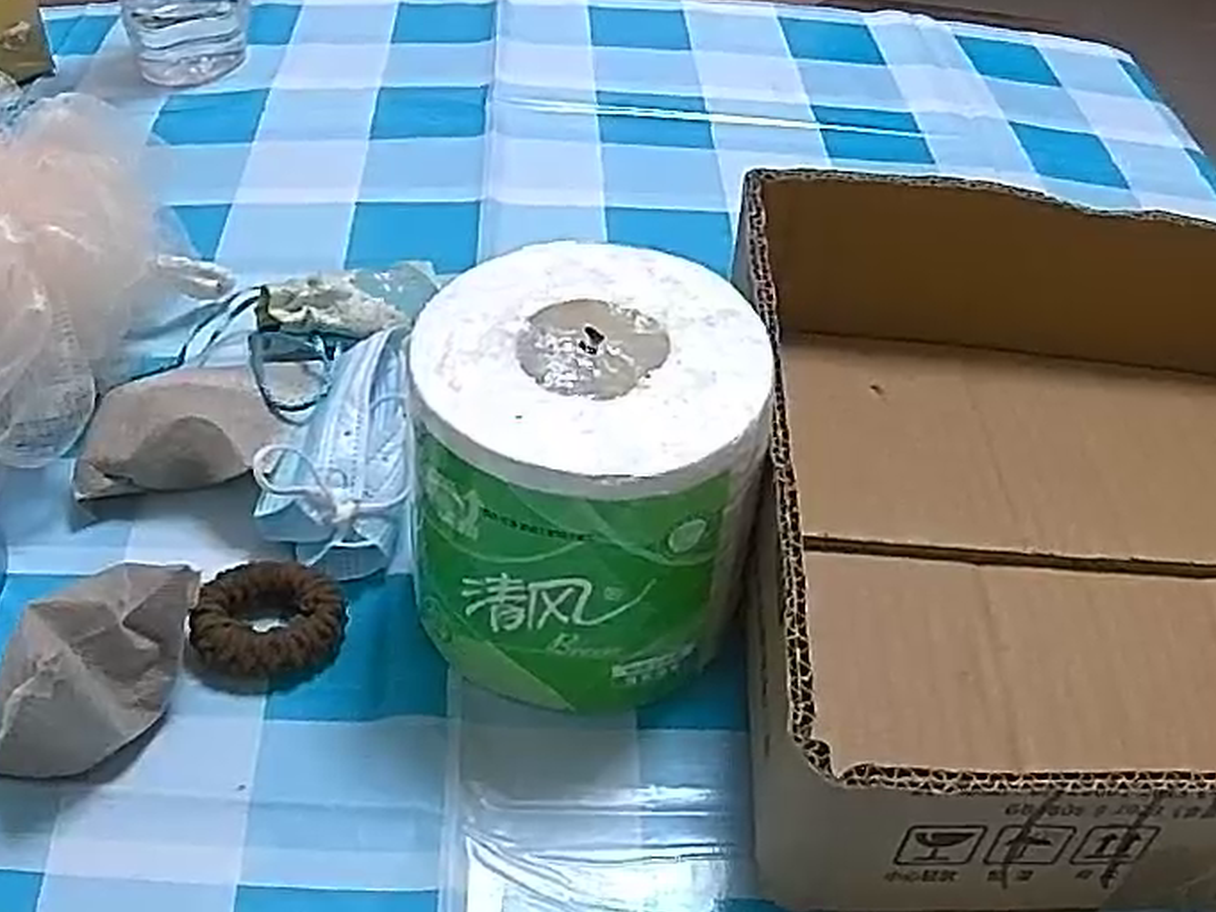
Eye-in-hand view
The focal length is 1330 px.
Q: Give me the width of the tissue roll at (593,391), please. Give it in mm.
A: Approximately 90 mm.
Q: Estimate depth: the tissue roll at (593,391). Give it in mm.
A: Close to 337 mm.
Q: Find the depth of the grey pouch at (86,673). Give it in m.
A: The camera is 0.359 m from the grey pouch at (86,673).
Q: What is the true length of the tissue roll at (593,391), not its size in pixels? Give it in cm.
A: I'd say 13.6 cm.
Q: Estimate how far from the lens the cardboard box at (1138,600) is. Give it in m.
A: Depth: 0.403 m.
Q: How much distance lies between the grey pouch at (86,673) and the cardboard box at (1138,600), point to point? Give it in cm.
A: It comes to 33.3 cm.
